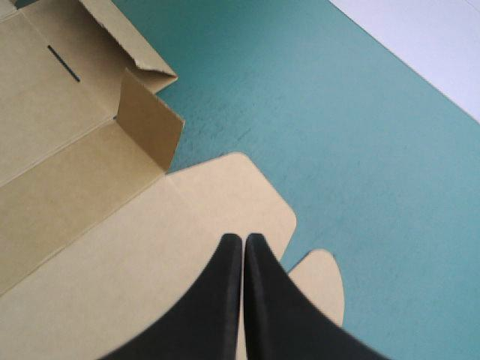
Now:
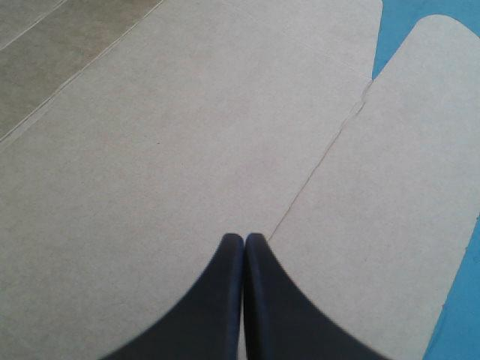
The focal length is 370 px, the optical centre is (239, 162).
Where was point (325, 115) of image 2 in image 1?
hidden
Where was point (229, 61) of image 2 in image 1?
[176, 256]
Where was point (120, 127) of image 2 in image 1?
[84, 302]
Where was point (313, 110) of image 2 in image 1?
hidden
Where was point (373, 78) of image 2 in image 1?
hidden
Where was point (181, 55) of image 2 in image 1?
[143, 241]
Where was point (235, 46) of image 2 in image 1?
[185, 242]
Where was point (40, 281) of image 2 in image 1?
out of view
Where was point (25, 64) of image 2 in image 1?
[20, 223]
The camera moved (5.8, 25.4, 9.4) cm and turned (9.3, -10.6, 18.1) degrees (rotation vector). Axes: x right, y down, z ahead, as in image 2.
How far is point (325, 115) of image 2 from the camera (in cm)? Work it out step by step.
Same point in image 1: hidden, so can't triangulate
Depth by eye ≈ 27.1 cm
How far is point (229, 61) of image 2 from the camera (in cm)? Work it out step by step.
Same point in image 1: (176, 256)
Lens distortion: small
With the camera's turn undone = (176, 256) rotated by (-9.3, 10.6, -18.1) degrees = (286, 327)
Parallax in y = 327 − 61 = 266 px
Pixels from centre = 327 − 162 = 165 px
Depth = (focal length × move down − pixels from centre × move ahead) ÷ parallax = (370 × 25.4 − 165 × 9.4) ÷ 266 = (9398 − 1551) ÷ 266 = 7847 ÷ 266 = 29.5 cm
